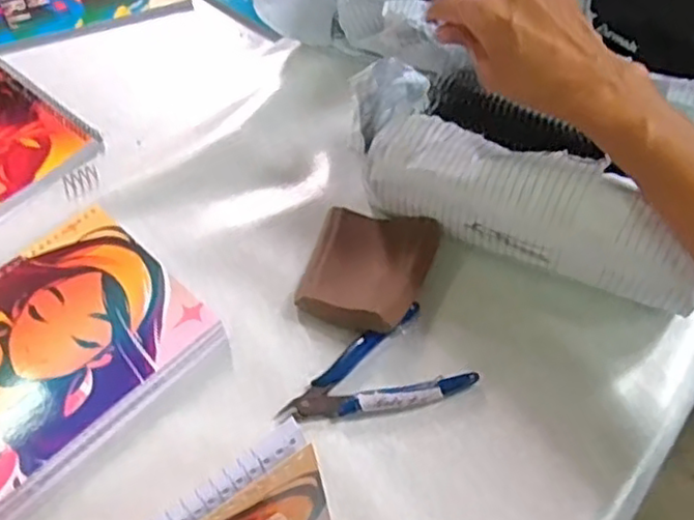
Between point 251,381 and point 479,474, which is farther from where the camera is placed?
point 251,381

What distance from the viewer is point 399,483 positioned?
16.46 inches

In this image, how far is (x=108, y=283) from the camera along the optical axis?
489mm

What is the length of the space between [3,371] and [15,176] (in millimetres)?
184

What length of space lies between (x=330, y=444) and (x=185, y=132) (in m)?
0.304

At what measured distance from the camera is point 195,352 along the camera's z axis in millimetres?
464

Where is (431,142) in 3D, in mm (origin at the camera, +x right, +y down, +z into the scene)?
(59, -82, 479)

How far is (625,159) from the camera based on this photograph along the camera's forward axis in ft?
1.266

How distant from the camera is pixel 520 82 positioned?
41.4cm

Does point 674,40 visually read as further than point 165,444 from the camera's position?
Yes

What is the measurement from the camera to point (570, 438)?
0.432m

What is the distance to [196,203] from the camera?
540 millimetres

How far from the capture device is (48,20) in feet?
2.230

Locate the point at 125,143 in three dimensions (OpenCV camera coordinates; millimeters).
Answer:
(-185, -98, 588)

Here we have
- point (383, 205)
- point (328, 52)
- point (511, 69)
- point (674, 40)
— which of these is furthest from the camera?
point (328, 52)

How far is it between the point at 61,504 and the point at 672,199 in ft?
1.307

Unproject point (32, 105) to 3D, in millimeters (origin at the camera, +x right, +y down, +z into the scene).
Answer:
(-272, -134, 610)

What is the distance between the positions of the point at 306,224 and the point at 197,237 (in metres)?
0.083

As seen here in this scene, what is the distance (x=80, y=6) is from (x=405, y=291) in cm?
45.4

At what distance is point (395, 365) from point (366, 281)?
0.064 meters

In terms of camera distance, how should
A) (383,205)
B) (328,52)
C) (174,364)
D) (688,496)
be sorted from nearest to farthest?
(174,364) < (383,205) < (328,52) < (688,496)

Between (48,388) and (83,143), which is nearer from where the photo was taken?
(48,388)

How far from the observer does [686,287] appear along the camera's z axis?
415mm
